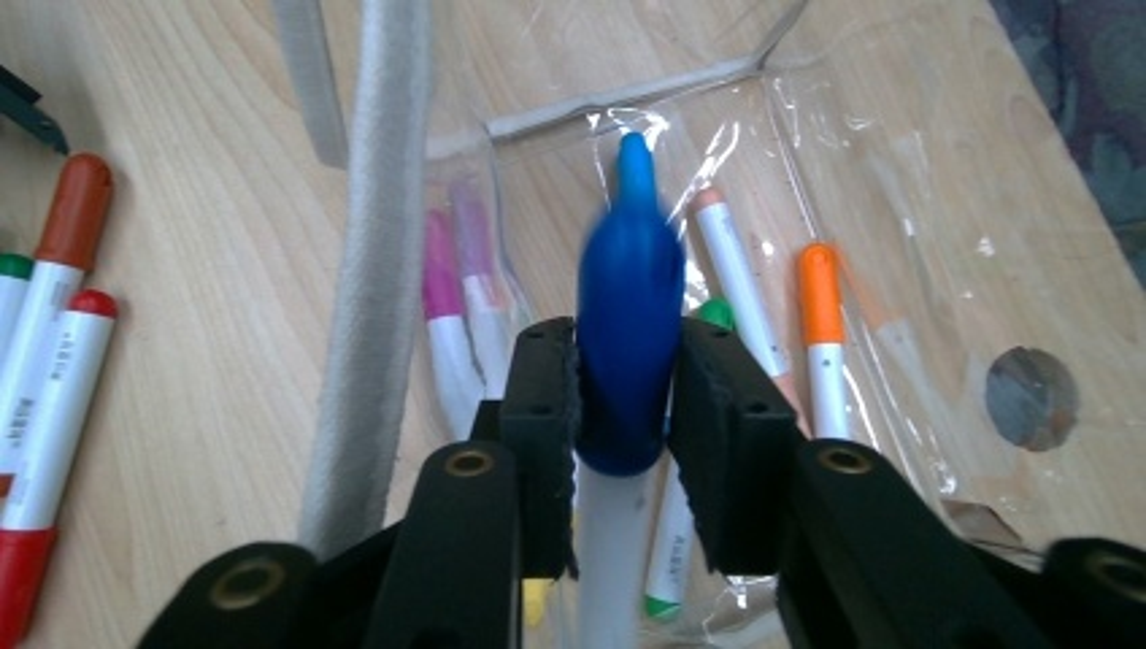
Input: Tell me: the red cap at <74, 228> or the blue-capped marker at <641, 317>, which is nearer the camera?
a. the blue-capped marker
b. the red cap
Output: a.
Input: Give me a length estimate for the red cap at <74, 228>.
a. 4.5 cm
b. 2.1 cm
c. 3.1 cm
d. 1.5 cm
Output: a.
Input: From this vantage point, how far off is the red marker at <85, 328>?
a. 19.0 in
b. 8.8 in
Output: b.
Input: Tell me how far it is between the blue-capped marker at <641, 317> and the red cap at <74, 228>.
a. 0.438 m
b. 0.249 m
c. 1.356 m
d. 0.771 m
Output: b.
